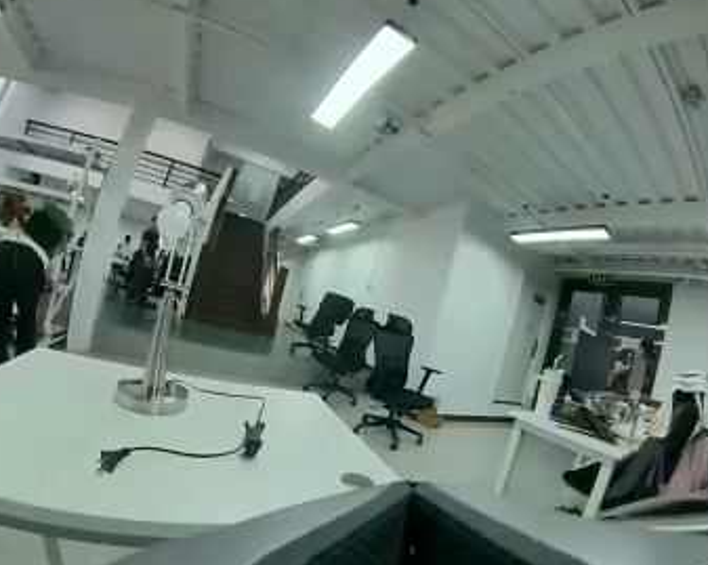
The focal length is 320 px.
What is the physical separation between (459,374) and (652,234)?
296.3cm

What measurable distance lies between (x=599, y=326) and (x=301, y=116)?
187.91 inches

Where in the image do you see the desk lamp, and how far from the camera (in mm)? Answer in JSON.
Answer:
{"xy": [162, 316], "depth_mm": 589}

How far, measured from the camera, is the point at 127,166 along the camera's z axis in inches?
117.20

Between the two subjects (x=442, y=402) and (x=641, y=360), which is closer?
(x=641, y=360)

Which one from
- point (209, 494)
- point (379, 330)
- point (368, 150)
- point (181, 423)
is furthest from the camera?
point (368, 150)

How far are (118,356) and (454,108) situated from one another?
381.9 centimetres

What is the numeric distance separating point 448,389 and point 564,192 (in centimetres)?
266.2

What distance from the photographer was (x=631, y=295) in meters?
3.515

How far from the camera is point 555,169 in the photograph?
102.84 inches

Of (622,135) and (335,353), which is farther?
(335,353)

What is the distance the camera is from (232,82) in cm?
280.6

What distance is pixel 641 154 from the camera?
6.134 feet

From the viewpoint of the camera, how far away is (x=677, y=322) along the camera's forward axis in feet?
9.399

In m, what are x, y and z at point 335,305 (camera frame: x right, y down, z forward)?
(-0.285, 0.338, 4.721)

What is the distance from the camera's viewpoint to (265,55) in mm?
2359

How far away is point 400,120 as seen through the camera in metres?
2.774

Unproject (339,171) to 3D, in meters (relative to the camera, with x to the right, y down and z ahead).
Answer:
(-0.197, -1.373, 3.902)

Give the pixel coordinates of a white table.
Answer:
(24,473)
